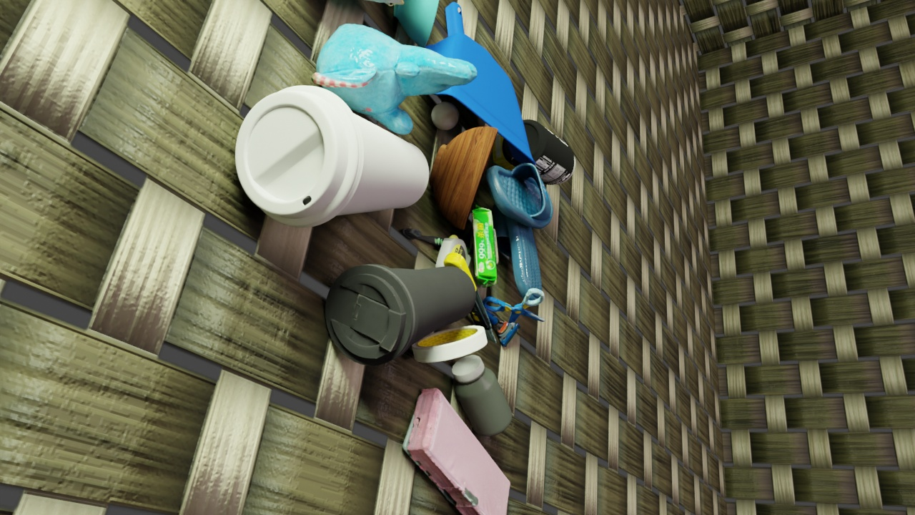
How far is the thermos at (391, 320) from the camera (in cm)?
76.8
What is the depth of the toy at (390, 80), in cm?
74.3
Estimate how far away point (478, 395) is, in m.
0.874
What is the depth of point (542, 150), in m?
1.080
